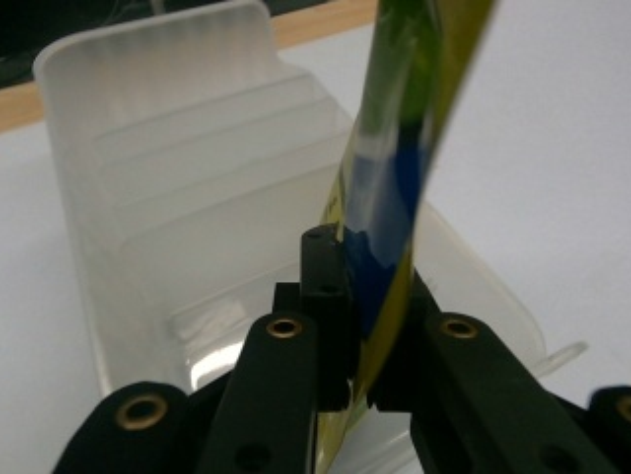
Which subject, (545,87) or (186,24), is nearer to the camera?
(186,24)

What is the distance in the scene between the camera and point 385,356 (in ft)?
0.27

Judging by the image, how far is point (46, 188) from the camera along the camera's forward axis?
0.27m

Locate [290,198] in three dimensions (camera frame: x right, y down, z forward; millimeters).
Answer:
(-12, -18, 201)

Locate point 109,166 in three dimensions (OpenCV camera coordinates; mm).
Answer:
(-96, -33, 196)

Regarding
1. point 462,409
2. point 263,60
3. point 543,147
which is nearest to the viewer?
point 462,409

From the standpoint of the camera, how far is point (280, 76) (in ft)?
0.87

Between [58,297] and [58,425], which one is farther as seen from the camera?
[58,297]

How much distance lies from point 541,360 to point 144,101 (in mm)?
248

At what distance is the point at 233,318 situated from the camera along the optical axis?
8.53 inches

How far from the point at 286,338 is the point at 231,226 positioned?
0.13 m

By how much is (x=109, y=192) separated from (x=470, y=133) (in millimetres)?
245

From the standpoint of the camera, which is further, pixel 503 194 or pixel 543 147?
pixel 543 147

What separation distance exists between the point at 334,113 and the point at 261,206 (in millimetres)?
71

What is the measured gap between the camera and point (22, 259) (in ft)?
0.79

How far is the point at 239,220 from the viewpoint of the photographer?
0.19 meters

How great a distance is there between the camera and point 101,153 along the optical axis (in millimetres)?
201

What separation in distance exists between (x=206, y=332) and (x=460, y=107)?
251 mm

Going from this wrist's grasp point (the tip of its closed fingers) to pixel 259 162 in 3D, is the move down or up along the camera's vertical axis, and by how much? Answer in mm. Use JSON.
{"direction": "up", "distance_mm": 42}

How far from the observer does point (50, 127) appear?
0.17 meters

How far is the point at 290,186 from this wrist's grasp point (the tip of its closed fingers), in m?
0.09

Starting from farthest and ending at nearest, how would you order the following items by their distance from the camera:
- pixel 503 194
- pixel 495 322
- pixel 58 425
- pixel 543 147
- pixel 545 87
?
pixel 545 87 > pixel 543 147 > pixel 503 194 > pixel 495 322 > pixel 58 425

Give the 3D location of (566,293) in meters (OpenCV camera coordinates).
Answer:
(0.136, 0.030, 0.234)

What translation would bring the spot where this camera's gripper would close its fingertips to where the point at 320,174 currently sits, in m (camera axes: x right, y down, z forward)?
(-0.004, -0.036, 0.086)

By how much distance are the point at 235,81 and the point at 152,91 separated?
4.8 cm

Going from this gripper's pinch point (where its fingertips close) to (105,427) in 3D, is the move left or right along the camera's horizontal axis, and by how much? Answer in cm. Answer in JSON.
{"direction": "left", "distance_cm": 3.4}

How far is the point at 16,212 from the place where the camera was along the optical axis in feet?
0.85
